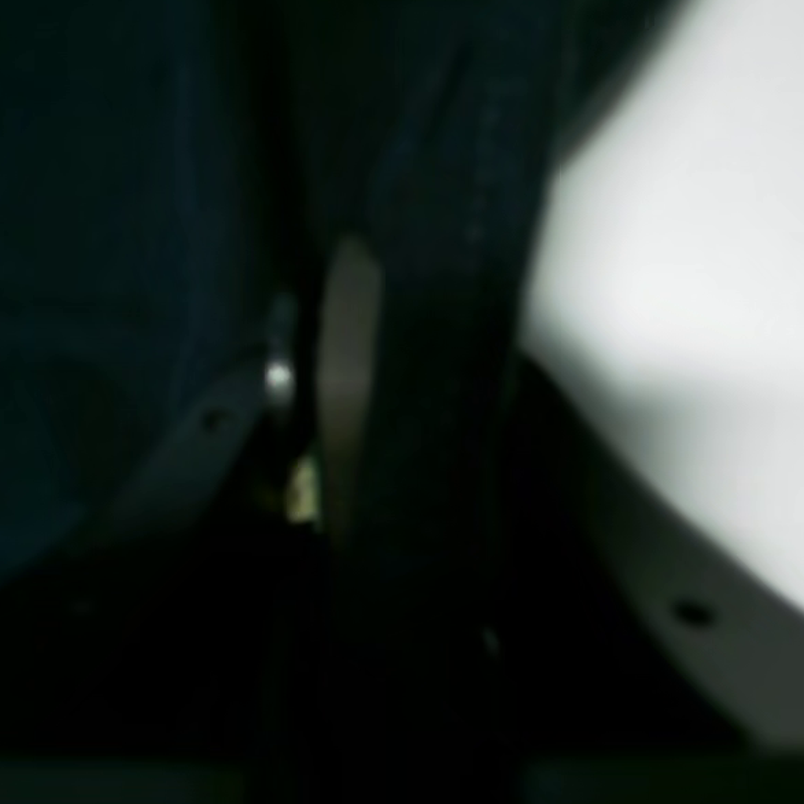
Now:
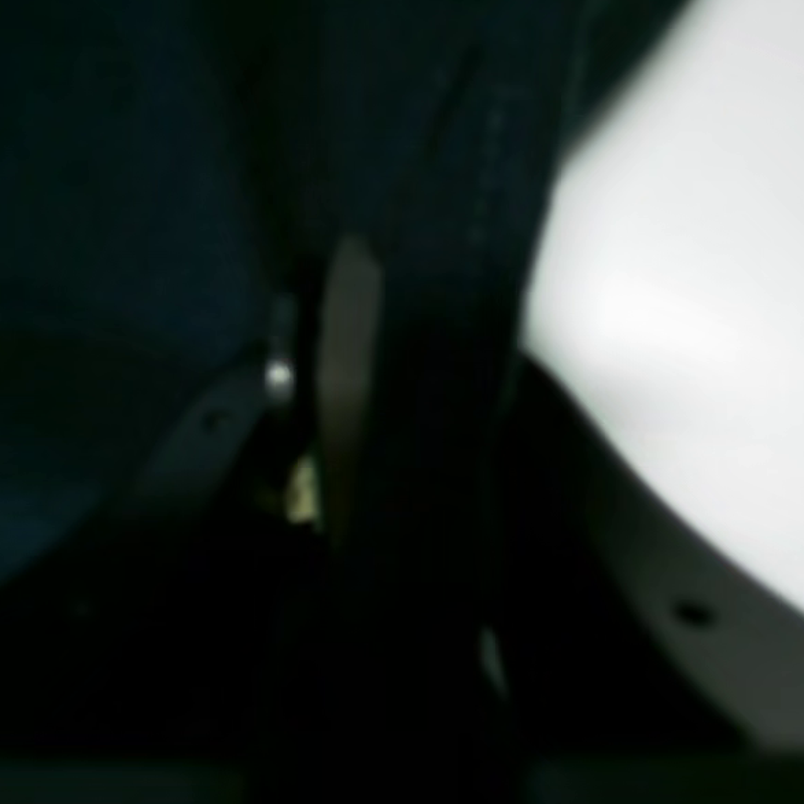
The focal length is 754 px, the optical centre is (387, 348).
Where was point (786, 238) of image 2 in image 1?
[770, 375]
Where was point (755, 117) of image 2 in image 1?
[729, 253]
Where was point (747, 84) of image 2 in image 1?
[718, 220]
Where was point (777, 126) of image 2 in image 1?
[752, 262]
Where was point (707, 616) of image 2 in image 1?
on the gripper
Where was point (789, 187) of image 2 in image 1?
[769, 323]
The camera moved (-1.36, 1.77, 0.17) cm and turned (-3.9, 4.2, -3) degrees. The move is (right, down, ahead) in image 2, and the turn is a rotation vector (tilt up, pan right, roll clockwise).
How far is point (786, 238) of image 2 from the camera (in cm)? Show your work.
Same point in image 1: (770, 375)
Lens distortion: small
With the camera's turn undone = (770, 375) rotated by (3.9, -4.2, 3) degrees = (702, 342)
Disparity in y = 342 - 238 = 104 px
Pixels from centre = 342 - 348 = -6 px
Depth = (focal length * move down - pixels from centre * move ahead) / disparity = (754 * 1.77 - (-6) * 0.17) / 104 = (1334.58 - (-1.02)) / 104 = 1335.6 / 104 = 12.8 cm
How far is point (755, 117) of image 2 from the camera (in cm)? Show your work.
Same point in image 1: (729, 253)
Lens distortion: small
With the camera's turn undone = (729, 253) rotated by (3.9, -4.2, 3) degrees = (673, 220)
Disparity in y = 220 - 117 = 103 px
Pixels from centre = 220 - 348 = -128 px
Depth = (focal length * move down - pixels from centre * move ahead) / disparity = (754 * 1.77 - (-128) * 0.17) / 103 = (1334.58 - (-21.76)) / 103 = 1356.34 / 103 = 13.2 cm
